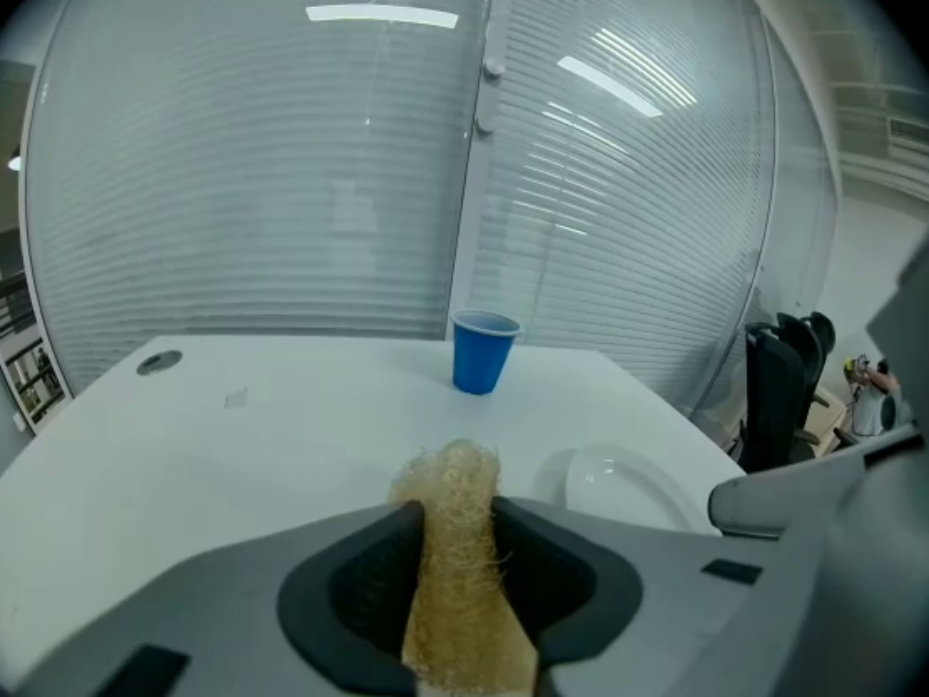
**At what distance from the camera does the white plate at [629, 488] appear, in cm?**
17.3 cm

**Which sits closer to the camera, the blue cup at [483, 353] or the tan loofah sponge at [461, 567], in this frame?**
the tan loofah sponge

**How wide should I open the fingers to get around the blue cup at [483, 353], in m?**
0.054 m

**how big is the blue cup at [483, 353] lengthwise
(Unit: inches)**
3.6 in

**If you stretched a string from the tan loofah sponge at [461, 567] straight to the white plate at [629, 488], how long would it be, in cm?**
16.6 cm

